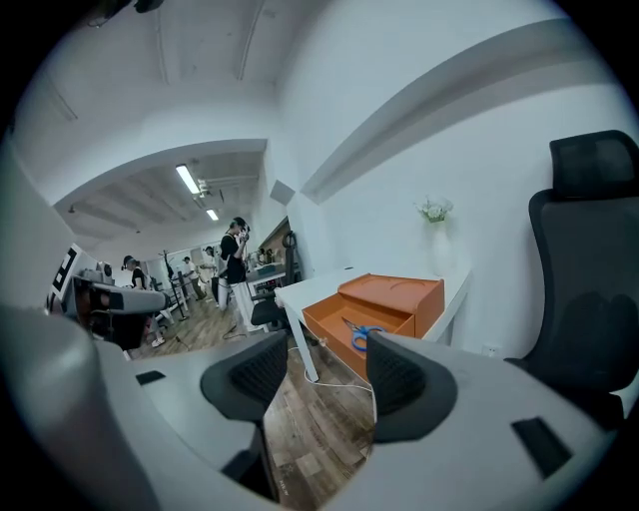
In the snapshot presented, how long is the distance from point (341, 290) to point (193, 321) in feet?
13.222

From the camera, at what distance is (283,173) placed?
4.351 feet

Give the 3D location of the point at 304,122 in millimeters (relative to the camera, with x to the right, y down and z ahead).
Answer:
(-139, -1116, 1006)

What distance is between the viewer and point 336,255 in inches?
54.16

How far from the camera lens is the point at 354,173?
93.0cm

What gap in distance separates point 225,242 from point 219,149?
114.3 cm

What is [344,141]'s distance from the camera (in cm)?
72.2

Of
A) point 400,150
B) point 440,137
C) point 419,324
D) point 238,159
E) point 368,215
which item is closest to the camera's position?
point 419,324

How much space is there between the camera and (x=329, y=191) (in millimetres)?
1226

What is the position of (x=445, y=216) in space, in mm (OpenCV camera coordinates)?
(487, -158, 479)

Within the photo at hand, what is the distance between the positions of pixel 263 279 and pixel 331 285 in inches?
53.70

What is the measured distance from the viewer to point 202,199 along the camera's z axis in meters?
3.633

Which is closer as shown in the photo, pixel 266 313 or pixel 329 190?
pixel 329 190

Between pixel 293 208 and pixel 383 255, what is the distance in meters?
1.071

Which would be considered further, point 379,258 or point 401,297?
point 379,258

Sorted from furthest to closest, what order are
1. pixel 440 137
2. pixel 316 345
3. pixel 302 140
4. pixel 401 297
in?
pixel 316 345, pixel 302 140, pixel 440 137, pixel 401 297

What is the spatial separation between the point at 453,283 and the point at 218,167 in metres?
4.353

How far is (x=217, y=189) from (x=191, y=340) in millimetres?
3653

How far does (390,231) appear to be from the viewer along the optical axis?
0.812 meters

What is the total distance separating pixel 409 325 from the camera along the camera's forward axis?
0.753 feet

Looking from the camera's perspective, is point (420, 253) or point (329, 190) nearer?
point (420, 253)

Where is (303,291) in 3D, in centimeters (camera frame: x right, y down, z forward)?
(-9.3, 18.5, 77.1)

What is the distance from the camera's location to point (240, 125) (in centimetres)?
121.2
